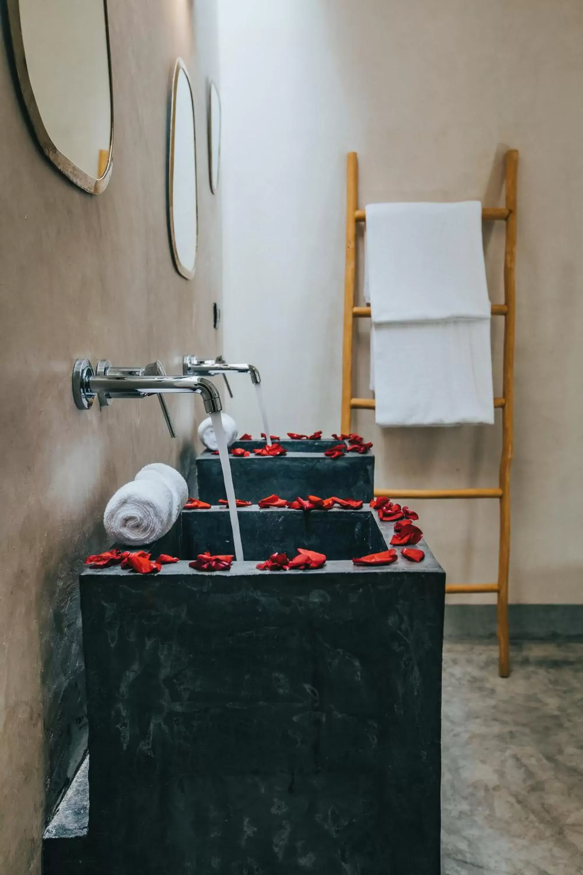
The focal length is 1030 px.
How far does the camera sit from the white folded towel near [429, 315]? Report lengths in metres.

3.28 m

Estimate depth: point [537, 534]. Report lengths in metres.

3.65 m

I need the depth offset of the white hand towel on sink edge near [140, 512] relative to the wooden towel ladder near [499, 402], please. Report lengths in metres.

-1.58 m

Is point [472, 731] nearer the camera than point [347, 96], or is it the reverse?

Point [472, 731]

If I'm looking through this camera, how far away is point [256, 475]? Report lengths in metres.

2.56 m

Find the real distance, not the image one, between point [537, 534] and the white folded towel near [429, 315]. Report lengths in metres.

0.92 m

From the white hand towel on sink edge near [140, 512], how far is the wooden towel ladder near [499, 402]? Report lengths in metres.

1.86 m

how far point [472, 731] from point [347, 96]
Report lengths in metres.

2.08 m

